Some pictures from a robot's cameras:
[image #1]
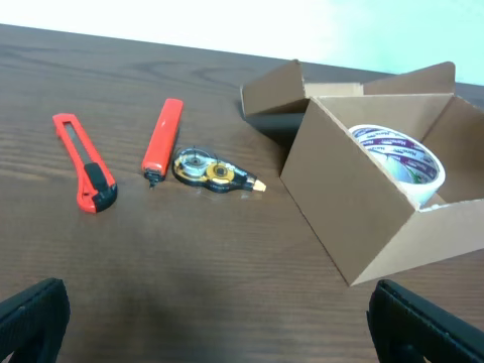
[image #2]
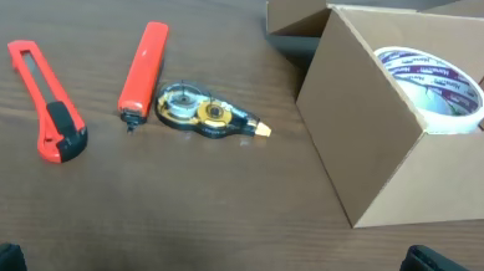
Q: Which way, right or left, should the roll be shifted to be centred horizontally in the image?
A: Left.
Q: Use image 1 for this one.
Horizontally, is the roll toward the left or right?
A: Right.
